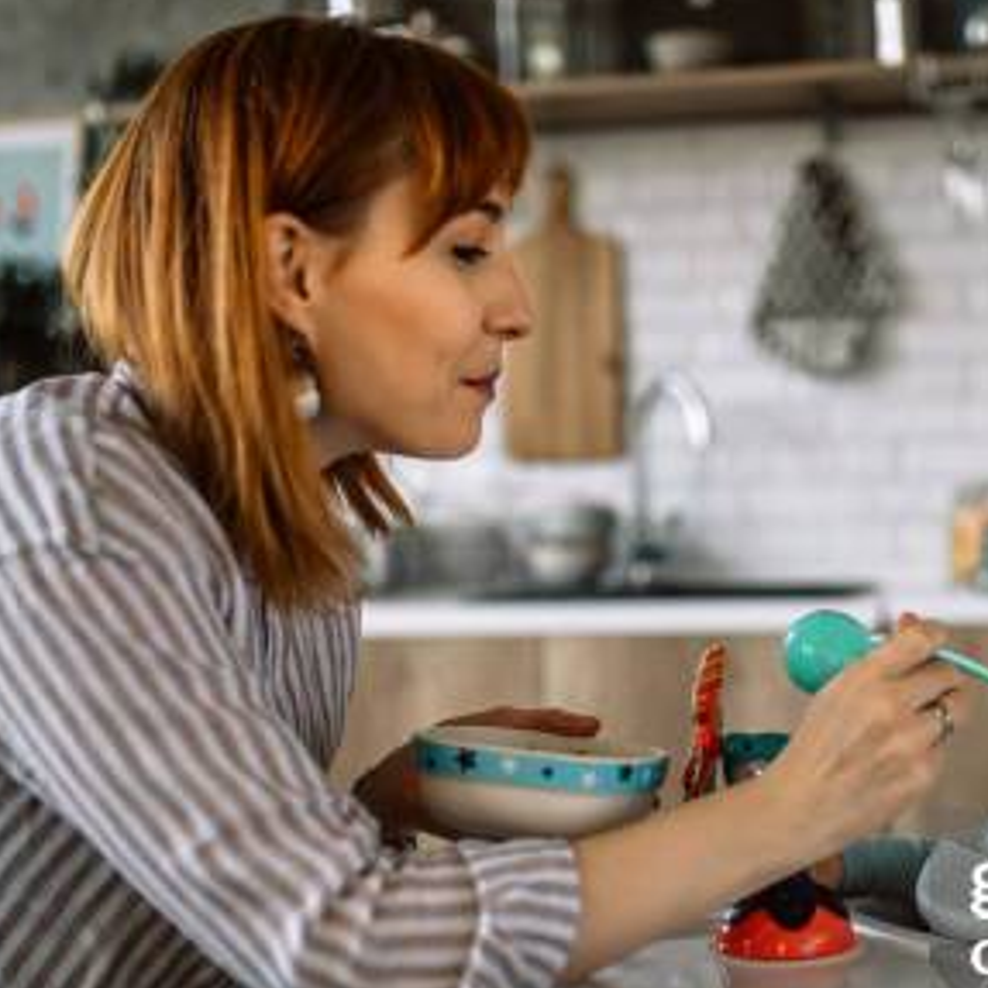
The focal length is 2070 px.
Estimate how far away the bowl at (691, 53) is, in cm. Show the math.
Endpoints: (644, 54), (730, 45)
Physical span ~ 17.8 cm
Span in pixels = sqrt((730 - 644)**2 + (54 - 45)**2) = 86 px
Depth = focal length * physical span / span in pixels = 2070 * 17.8 / 86 = 428.4 cm
